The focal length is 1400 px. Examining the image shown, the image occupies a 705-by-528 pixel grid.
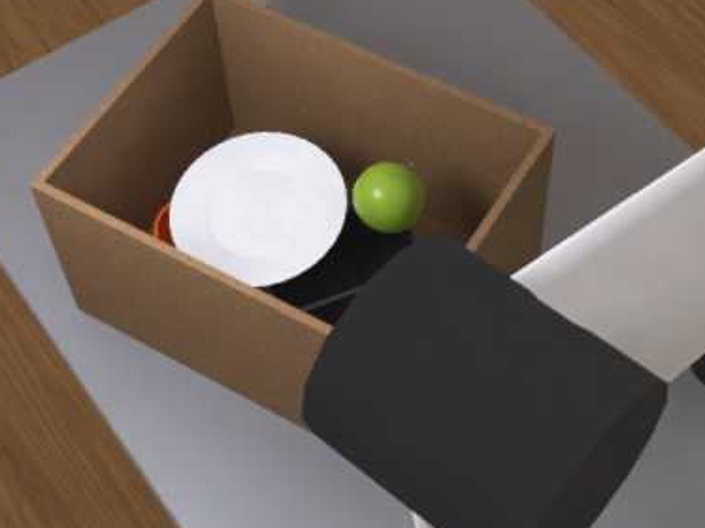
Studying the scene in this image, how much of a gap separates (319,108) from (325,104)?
0.013 metres

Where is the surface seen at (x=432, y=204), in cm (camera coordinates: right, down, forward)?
(8.7, -6.5, 153.0)

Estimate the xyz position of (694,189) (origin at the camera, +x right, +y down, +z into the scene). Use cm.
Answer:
(16.5, -3.6, 67.9)

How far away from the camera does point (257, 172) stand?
145.2 cm

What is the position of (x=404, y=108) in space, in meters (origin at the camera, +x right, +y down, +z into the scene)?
(0.052, -0.157, 1.425)

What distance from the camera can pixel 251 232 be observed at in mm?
1417

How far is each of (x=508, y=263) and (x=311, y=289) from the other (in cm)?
21.2

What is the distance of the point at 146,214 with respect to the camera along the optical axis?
1533 mm

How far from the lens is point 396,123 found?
4.763 feet

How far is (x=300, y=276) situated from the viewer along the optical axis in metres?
1.479

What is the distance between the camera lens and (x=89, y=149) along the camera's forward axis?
1375 mm

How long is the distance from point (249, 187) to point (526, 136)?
0.956ft

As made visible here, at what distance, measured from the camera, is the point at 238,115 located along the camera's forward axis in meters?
1.612

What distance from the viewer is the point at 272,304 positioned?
1239 mm

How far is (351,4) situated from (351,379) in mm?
1218

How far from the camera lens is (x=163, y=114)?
58.02 inches

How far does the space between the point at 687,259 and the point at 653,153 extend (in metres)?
0.973

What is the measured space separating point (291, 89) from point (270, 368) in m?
0.333
